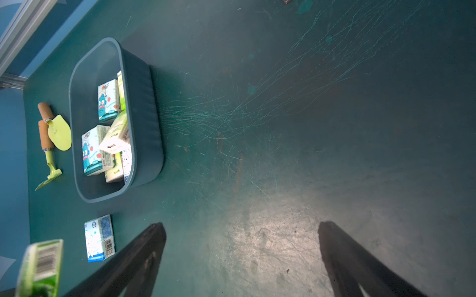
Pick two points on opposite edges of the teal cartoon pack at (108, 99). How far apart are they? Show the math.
Real span ≈ 7.4 cm
Endpoints: (107, 82), (110, 119)
Apparent span = √((110 - 107)² + (119 - 82)²) = 37 px
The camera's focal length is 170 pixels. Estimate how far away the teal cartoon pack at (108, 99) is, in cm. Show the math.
Distance from the camera = focal length × real span / apparent span = 170 × 7.4 / 37 = 34.0 cm
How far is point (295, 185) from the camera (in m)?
0.208
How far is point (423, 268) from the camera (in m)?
0.157
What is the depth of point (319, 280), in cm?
19.1
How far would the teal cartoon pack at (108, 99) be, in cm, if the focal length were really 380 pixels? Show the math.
Distance from the camera = focal length × real span / apparent span = 380 × 7.4 / 37 = 76.0 cm
